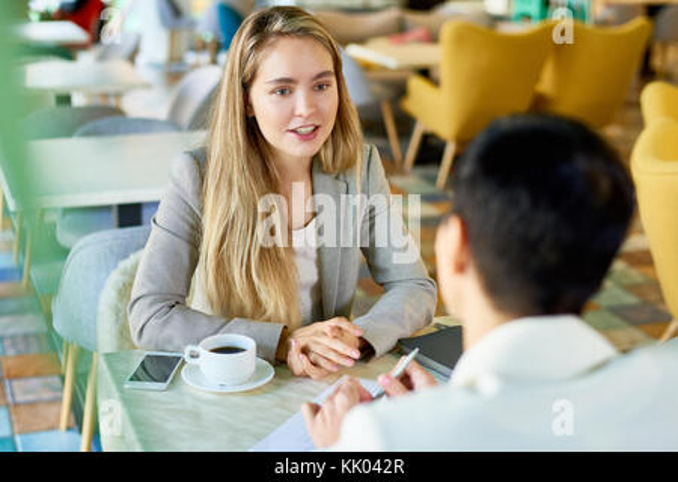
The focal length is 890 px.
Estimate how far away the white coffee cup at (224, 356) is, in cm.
128.4
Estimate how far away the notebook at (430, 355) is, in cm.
141.7
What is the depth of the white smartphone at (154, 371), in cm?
132.3
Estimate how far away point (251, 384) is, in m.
1.303
